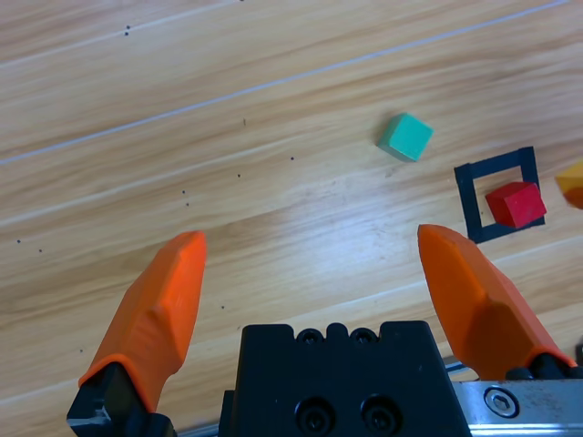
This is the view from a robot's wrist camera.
How far into the scene is the green cube seen at [407, 136], counting from the camera? (in mm) Number only. Answer: 391
Could you tell me the width of the green cube seen at [407, 136]? (in mm) Number only. Answer: 47
In this picture, how far from the camera is the red cube seen at [515, 204]? (in mm) Number only. Answer: 407
